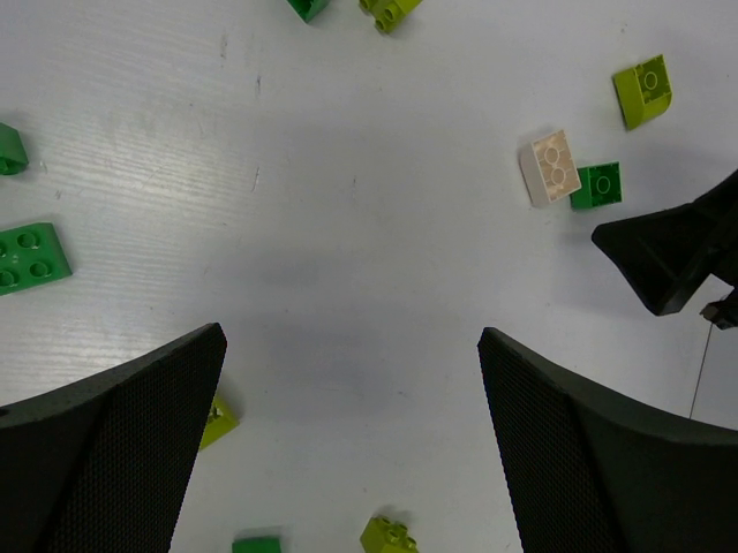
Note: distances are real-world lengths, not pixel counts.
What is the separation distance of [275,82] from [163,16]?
0.231 feet

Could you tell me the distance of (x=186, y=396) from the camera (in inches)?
4.71

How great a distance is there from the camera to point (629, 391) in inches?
15.96

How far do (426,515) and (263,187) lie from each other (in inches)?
10.86

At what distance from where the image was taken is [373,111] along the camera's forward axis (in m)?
0.30

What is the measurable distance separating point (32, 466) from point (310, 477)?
0.28 m

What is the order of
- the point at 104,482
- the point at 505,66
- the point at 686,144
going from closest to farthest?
the point at 104,482, the point at 505,66, the point at 686,144

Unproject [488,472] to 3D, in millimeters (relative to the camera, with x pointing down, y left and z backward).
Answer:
(158, -99, -366)

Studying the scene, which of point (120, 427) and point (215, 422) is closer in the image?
point (120, 427)

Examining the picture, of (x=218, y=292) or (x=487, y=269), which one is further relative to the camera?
(x=487, y=269)

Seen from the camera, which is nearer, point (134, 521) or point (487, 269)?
point (134, 521)

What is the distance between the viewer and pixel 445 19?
1.017 ft

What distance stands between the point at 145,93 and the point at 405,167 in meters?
0.17

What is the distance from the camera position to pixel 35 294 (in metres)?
0.25

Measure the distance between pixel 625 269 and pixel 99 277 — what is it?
1.047 ft

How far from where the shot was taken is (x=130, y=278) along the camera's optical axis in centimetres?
26.7

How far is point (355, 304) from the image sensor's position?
0.31m

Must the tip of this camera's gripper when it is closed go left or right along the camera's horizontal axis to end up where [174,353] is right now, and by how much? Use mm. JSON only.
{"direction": "left", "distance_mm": 43}

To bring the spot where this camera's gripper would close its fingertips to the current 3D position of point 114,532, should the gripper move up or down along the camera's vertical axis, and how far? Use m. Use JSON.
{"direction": "down", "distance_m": 0.032}

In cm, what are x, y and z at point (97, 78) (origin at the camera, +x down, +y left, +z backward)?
(-11.3, 15.1, -25.0)

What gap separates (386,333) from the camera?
32.3 centimetres

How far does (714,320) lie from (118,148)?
349mm

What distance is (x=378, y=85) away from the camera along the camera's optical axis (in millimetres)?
301

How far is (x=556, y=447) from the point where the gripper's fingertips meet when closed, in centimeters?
7.6

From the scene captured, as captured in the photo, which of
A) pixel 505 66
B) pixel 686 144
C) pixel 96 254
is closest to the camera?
pixel 96 254

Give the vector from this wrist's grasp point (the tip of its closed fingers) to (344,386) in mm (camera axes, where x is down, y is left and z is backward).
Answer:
(58, 10, -168)

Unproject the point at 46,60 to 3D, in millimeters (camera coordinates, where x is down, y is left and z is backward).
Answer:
(-119, 174, -242)
